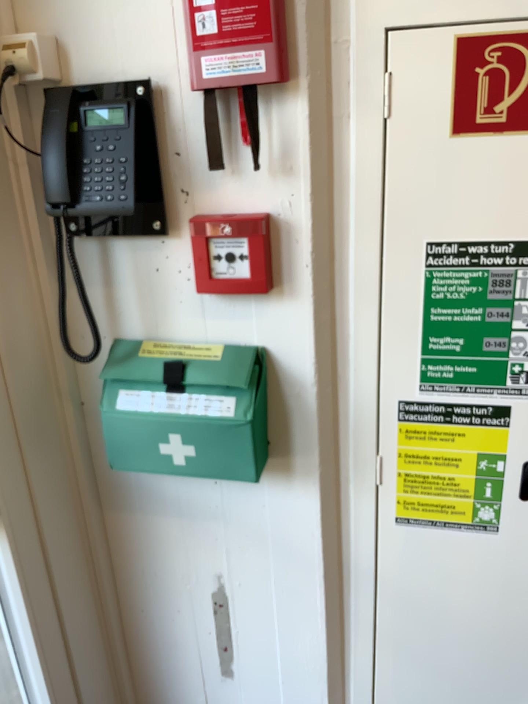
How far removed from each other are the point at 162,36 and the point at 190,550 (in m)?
1.02

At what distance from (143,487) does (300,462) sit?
36cm

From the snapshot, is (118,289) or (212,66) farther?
(118,289)

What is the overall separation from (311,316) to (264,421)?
24 cm

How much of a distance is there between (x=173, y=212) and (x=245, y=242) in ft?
0.49

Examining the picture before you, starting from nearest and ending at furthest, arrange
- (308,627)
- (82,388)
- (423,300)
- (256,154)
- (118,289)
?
(256,154) → (423,300) → (118,289) → (82,388) → (308,627)

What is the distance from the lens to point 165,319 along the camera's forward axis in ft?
3.71

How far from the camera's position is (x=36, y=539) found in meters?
1.16

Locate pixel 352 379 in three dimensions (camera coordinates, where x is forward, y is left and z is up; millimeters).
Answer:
(1134, -170, -67)

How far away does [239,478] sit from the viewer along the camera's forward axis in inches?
44.3

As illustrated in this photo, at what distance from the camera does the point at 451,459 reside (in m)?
1.15

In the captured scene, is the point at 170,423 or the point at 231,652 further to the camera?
the point at 231,652

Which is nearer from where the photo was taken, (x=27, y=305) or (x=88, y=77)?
(x=88, y=77)

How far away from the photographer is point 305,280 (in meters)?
1.04

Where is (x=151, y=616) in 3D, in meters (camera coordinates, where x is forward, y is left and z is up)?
(1.43, 0.27, -0.65)

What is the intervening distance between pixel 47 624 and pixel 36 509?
259 millimetres

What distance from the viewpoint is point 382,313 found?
3.51ft

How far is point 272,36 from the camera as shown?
89 cm

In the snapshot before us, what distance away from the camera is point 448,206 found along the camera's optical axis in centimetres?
98

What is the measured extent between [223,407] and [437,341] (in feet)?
1.32

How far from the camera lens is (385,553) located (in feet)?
4.12

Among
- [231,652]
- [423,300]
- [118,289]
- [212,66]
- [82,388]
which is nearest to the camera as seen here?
[212,66]

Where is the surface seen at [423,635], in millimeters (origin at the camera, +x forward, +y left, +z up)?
(1312, -354, -641)
